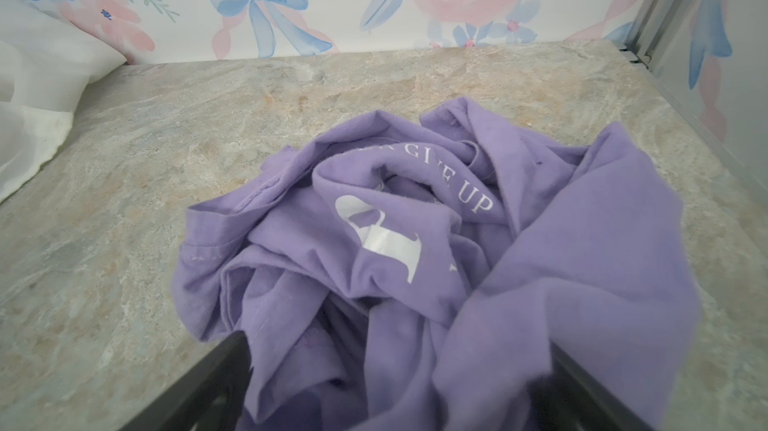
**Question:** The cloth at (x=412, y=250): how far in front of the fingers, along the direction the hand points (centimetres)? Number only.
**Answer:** 3.1

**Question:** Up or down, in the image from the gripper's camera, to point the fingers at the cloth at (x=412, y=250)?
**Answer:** up

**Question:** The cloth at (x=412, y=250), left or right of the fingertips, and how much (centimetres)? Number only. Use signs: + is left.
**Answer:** -1.2

